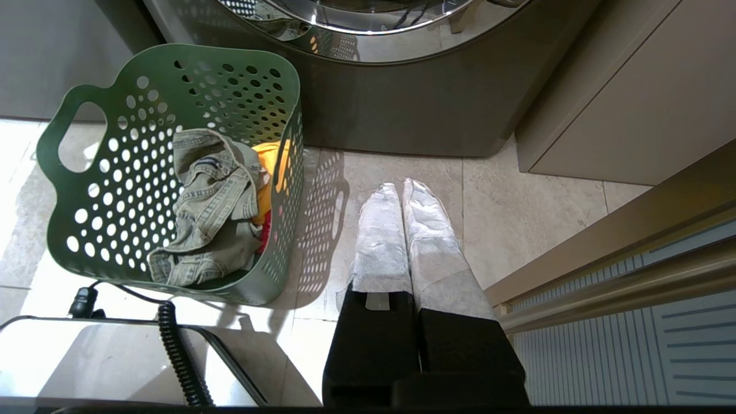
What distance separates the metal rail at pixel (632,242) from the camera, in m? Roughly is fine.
Around 0.33m.
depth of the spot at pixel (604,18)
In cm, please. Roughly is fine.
Around 54cm.
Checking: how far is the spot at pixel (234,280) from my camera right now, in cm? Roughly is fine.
Around 70cm.
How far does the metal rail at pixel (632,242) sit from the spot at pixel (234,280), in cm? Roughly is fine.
Around 63cm.
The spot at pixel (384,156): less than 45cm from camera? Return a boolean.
False
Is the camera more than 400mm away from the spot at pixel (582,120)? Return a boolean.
True
